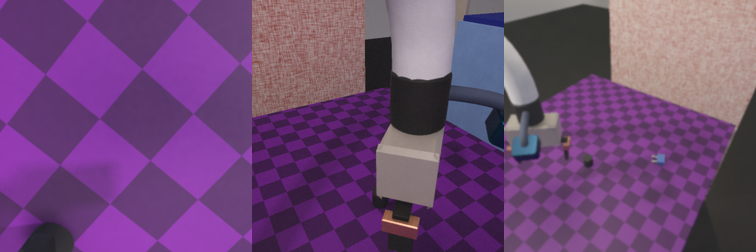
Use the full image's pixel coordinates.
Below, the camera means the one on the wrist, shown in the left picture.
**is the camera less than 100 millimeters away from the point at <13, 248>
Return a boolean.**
false

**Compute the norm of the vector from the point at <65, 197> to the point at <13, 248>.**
The straight-line distance between the point at <65, 197> and the point at <13, 248> is 55 millimeters.

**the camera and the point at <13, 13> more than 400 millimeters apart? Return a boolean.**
false

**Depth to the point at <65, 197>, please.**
From the viewpoint of this photo, the point at <65, 197> is 249 millimeters away.

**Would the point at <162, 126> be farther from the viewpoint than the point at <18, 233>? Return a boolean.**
false

